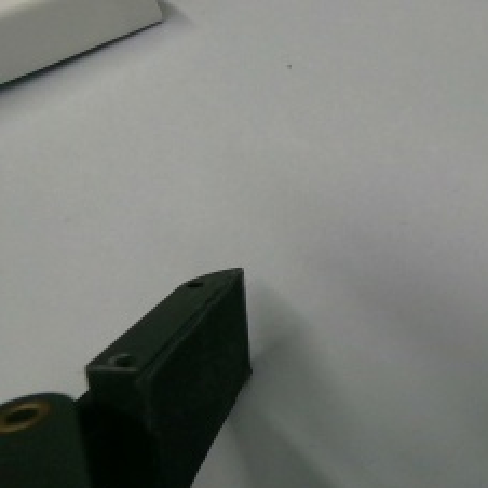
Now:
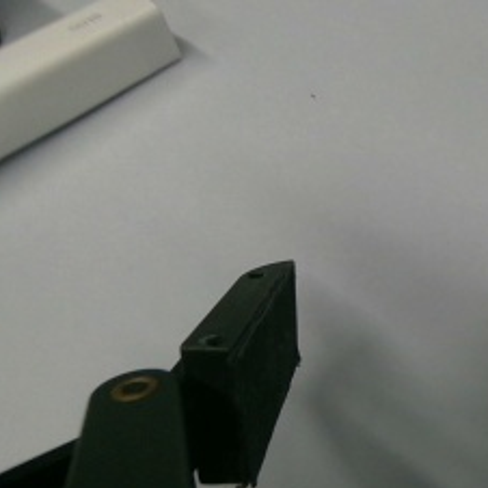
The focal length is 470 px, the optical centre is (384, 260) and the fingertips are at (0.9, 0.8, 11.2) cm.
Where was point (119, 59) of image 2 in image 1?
[93, 12]
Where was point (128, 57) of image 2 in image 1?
[103, 11]
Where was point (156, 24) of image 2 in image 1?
out of view
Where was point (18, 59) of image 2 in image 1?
out of view
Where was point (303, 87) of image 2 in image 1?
[282, 57]
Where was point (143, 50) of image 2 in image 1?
[123, 8]
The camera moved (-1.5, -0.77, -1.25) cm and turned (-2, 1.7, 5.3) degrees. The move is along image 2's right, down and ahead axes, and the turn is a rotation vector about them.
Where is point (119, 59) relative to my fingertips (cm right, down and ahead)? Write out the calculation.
In image 1: (93, 12)
Lens distortion: small
Corrected for the turn = (93, 12) rotated by (2, -1.7, -5.3) degrees = (44, 15)
Disparity in x = 44 − 119 = -75 px
Pixels from centre = 44 − 384 = -340 px
Depth = (focal length × move right − pixels from centre × move ahead) ÷ disparity = (470 × (-1.5) − (-340) × (-1.25)) ÷ (-75) = (-705 − 425) ÷ (-75) = -1130 ÷ (-75) = 15.1 cm
Right of the camera = (x − centre x) × depth ÷ focal length = (119 − 384) × 15.1 ÷ 470 = -8.5 cm
Down from the camera = (y − centre y) × depth ÷ focal length = (59 − 260) × 15.1 ÷ 470 = -6.5 cm
Offset = (right, down, depth) − fingertips = (-8.5, -6.5, 15.1) − (0.9, 0.8, 11.2) = (-9.4, -7.3, 3.9) cm
Would the fingertips close on that exact spot? no
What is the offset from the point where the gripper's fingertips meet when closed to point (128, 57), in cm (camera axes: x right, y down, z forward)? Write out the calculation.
In image 1: (103, 11)
Lens distortion: small
Corrected for the turn = (103, 11) rotated by (2, -1.7, -5.3) degrees = (55, 13)
Disparity in x = 55 − 128 = -73 px
Pixels from centre = 55 − 384 = -329 px
Depth = (focal length × move right − pixels from centre × move ahead) ÷ disparity = (470 × (-1.5) − (-329) × (-1.25)) ÷ (-73) = (-705 − 411.25) ÷ (-73) = -1116.25 ÷ (-73) = 15.3 cm
Right of the camera = (x − centre x) × depth ÷ focal length = (128 − 384) × 15.3 ÷ 470 = -8.3 cm
Down from the camera = (y − centre y) × depth ÷ focal length = (57 − 260) × 15.3 ÷ 470 = -6.6 cm
Offset = (right, down, depth) − fingertips = (-8.3, -6.6, 15.3) − (0.9, 0.8, 11.2) = (-9.2, -7.4, 4.1) cm
Would the fingertips close on that exact spot? no
